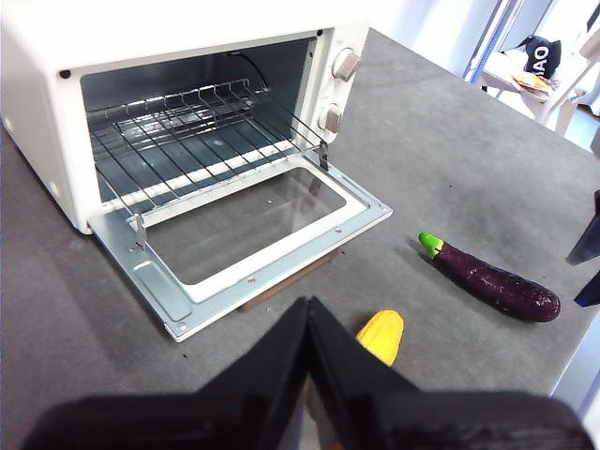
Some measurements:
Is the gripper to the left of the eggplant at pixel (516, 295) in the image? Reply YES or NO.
YES
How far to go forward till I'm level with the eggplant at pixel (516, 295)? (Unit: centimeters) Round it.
31 centimeters
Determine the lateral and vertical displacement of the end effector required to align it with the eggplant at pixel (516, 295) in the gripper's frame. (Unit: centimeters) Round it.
right: 23 centimeters, down: 17 centimeters
